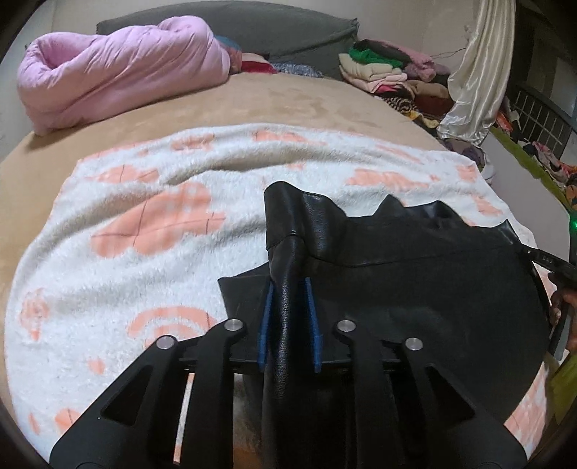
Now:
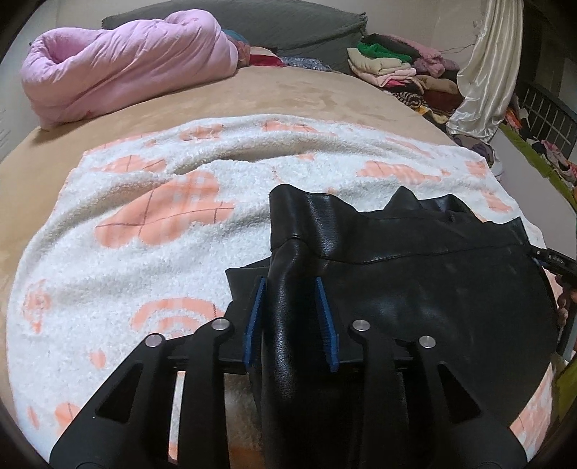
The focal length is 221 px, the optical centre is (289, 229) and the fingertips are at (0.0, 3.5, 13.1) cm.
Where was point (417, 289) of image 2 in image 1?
[408, 292]
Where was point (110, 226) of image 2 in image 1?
[105, 236]
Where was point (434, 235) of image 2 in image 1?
[423, 241]
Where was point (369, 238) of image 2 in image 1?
[358, 243]
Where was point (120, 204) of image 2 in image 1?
[115, 215]
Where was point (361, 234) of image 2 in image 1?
[351, 239]
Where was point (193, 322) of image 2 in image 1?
[187, 329]
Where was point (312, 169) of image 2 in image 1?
[302, 179]
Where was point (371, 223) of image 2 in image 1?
[360, 228]
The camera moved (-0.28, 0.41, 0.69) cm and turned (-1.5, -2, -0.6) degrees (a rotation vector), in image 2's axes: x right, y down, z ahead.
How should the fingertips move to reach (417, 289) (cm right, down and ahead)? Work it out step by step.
Match in image 1: (408, 292)
Lens distortion: too large to triangulate
Depth: about 13.6 cm
Right of the camera: about 9.3 cm
Down from the camera: about 4.3 cm
Offset = (right, down, depth) - fingertips = (9.3, 4.3, 13.6) - (0.0, 3.5, 13.1) = (9.3, 0.8, 0.5) cm
Would closing now pinch that exact spot? no
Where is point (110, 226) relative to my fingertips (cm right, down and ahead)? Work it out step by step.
Match in image 1: (105, 236)
Lens distortion: too large to triangulate
Depth: about 16.7 cm
Right of the camera: about -18.0 cm
Down from the camera: about -0.3 cm
Offset = (right, down, depth) - fingertips = (-18.0, -0.3, 16.7) - (0.0, 3.5, 13.1) = (-18.0, -3.8, 3.6) cm
Would closing now pinch that exact spot? no
